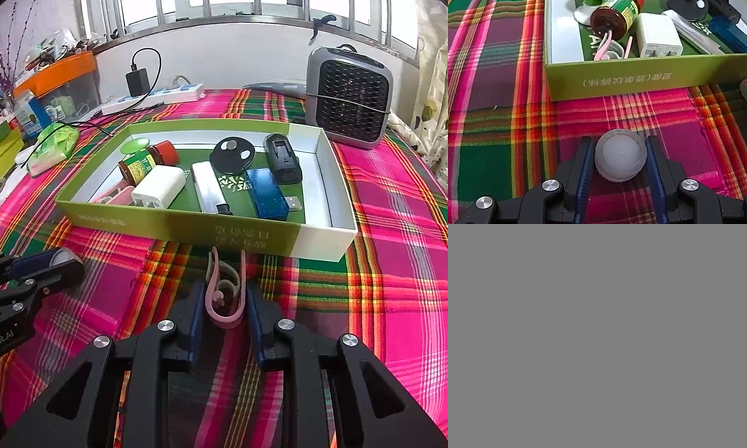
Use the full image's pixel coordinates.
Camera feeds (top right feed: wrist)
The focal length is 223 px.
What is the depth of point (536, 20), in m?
0.194
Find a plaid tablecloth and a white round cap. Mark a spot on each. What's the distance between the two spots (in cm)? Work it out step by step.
Plaid tablecloth: pixel (455, 128), depth ≈ 11.9 cm
White round cap: pixel (621, 159), depth ≈ 10.9 cm
Gap in the image plane ≈ 11.1 cm
Depth gap = 11.9 - 10.9 = 1.0 cm
Straight-line distance = √(gap in the image plane² + depth gap²) = √(11.1² + 1.0²) = 11.1 cm
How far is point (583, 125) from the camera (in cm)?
13.6
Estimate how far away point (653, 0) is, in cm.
23.9
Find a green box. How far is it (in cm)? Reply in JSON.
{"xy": [654, 76], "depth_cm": 14.3}
